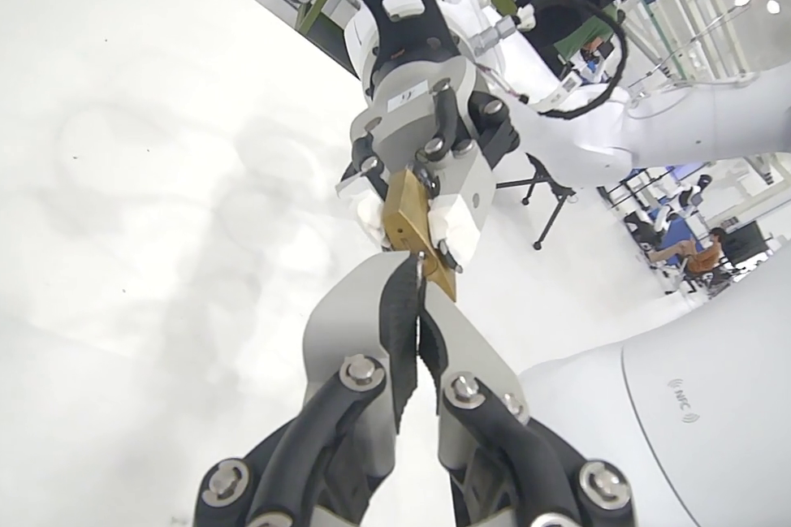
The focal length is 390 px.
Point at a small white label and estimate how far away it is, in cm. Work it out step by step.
Pixel: (417, 90)
Edges: (387, 107), (427, 85)
Span in the image = √((427 − 387)² + (107 − 85)²) = 46 px
Real span ≈ 2.3 cm
Depth = focal length × real span / span in the image = 390 × 2.3 / 46 = 19.5 cm
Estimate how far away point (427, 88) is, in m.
0.188
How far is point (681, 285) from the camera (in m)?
5.008
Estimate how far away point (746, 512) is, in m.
0.292
